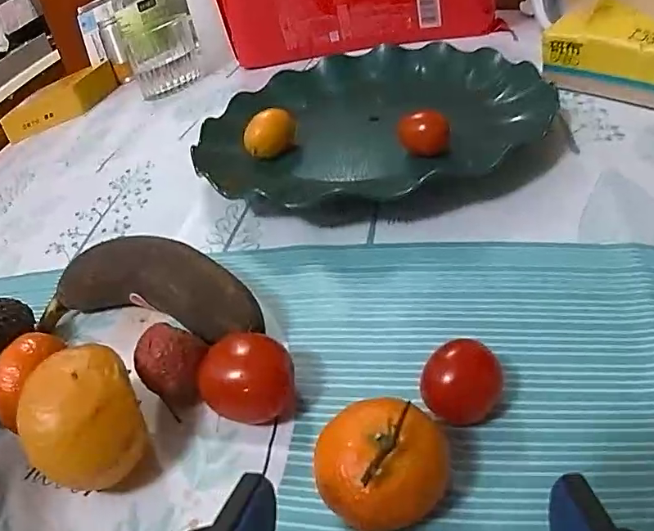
Depth to the green scalloped plate at pixel [493, 155], please. (Unit: cm) Leave out the unit. 24.7
The cherry tomato at pixel [462, 380] is how far from the camera? (Unit: cm) Leave out the unit. 14.8
Which has more distance from the camera: the mandarin at pixel [382, 464] or the kumquat at pixel [269, 132]? kumquat
Which sits in front relative to the camera, the point at [249, 268] or the point at [341, 140]? point at [249, 268]
What is the direct line distance between the mandarin at pixel [382, 464] and the green scalloped plate at pixel [493, 155]? (Unit: cm) Leave out the unit. 18.1
distance camera the point at [609, 360]
(Unit: cm) Leave out the unit. 16.2
What's the range from the camera to the point at [99, 335]? (Unit: cm) Leave out the unit. 24.6
Please report the distance between the lens and the point at [406, 57]. (Unit: cm) Leave out the unit. 39.9
